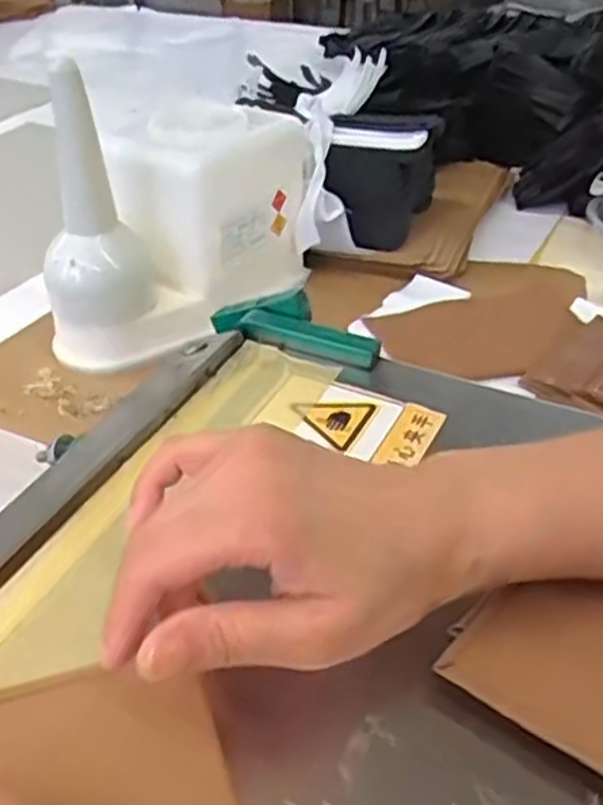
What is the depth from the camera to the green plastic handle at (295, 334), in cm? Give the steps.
Edges: (214, 314), (380, 356)
True size parallel to the image plane ~ 9.8 cm
Size in pixels = sqrt((380 - 214)**2 + (356 - 314)**2) = 171 px
Focal length ~ 800 px
Depth = focal length * true size / size in pixels = 800 * 9.8 / 171 = 45.8 cm
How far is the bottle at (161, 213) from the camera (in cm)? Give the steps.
Edges: (72, 59), (72, 368)
True size parallel to the image plane ~ 25.9 cm
Size in pixels = 368 - 59 = 309 px
Depth = focal length * true size / size in pixels = 800 * 25.9 / 309 = 67.1 cm
